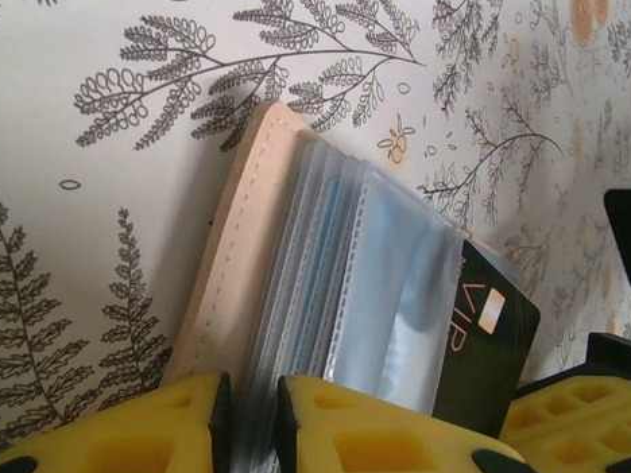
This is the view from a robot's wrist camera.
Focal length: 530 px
Tell me how much farther the gripper must advance to line up with the dark VIP card.
[A] 2.4 cm
[B] 4.7 cm
Answer: B
How should I move, left or right, to get my gripper in line with the dark VIP card?
[A] left
[B] right
Answer: B
